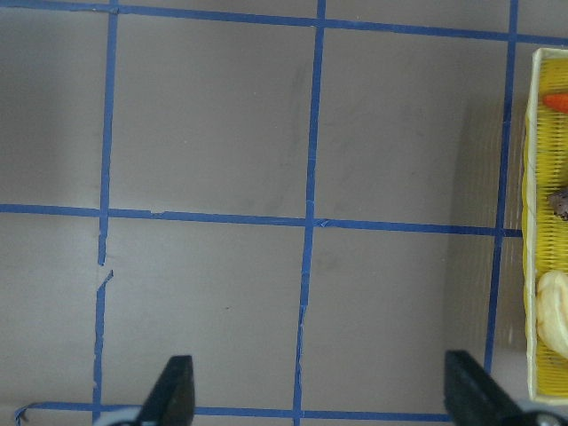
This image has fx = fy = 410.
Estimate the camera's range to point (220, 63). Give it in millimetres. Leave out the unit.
478

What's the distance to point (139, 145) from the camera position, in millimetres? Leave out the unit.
480

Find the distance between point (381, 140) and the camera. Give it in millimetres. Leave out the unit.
492

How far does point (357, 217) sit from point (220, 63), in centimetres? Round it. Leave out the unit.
24

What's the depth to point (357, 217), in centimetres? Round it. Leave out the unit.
50

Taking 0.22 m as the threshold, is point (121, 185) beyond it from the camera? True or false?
True.

